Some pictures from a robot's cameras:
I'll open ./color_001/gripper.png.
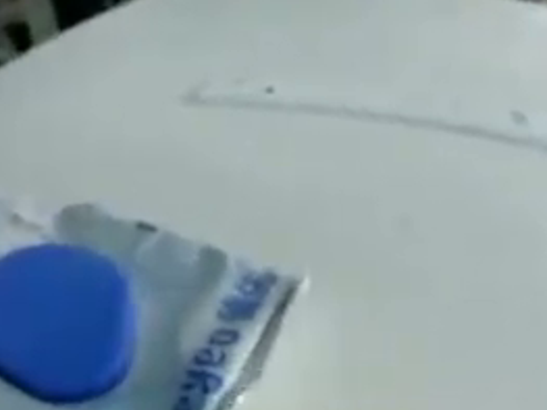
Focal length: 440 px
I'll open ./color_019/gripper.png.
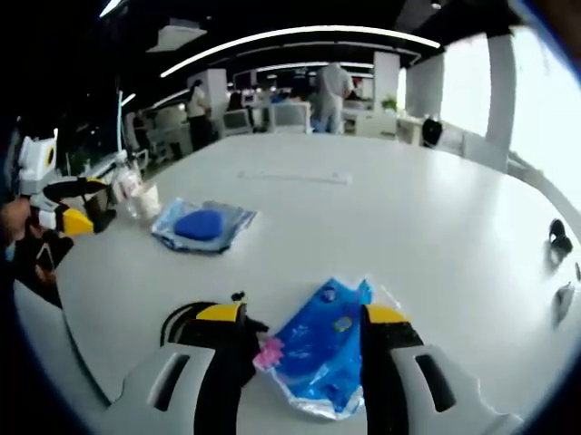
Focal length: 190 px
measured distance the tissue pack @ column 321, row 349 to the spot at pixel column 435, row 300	0.16 m.
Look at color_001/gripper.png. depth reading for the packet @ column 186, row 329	0.15 m.
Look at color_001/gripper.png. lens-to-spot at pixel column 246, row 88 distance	0.36 m.
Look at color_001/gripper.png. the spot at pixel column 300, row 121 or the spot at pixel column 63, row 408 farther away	The spot at pixel column 300, row 121.
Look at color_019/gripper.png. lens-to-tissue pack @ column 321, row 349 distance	0.14 m.
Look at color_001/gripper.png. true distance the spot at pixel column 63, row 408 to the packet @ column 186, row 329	0.06 m.
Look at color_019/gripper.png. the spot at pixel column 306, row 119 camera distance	2.01 m.
